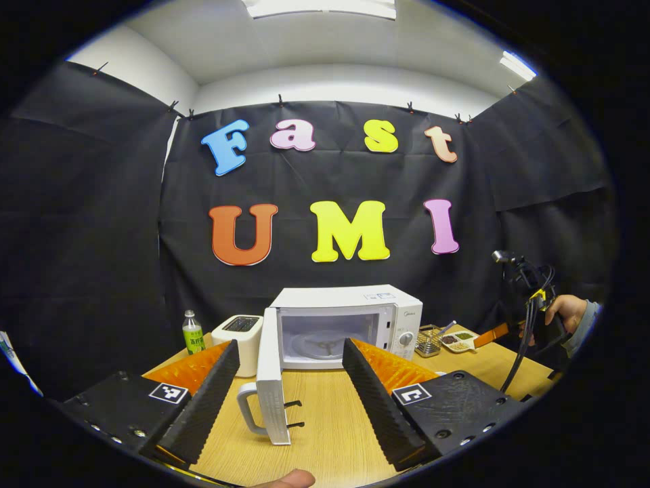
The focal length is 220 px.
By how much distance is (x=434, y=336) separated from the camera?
1.928 ft

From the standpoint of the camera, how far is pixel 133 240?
617 mm

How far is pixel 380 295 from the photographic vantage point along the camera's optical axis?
58.9cm

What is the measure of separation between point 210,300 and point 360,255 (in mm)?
670

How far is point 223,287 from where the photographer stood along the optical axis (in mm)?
813

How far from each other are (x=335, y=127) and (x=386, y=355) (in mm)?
1118

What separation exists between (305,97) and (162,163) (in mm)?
911

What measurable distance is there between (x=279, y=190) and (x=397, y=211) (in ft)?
1.72

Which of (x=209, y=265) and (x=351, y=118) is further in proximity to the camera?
(x=351, y=118)

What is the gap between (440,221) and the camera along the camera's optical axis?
2.951 feet

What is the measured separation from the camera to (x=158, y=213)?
767 millimetres

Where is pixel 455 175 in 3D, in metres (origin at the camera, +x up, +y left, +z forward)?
(0.406, -0.699, 0.940)

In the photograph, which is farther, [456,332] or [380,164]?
[380,164]

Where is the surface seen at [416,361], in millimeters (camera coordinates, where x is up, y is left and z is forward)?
(-398, -293, 526)

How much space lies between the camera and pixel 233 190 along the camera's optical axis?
2.869ft

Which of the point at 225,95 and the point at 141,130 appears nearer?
the point at 141,130

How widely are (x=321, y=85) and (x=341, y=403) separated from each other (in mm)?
1698

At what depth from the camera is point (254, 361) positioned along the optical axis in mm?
454

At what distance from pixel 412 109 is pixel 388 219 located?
870 millimetres

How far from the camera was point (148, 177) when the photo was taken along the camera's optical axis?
2.282 ft

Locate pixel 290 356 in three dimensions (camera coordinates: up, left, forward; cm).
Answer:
(-34.1, 8.3, 50.4)
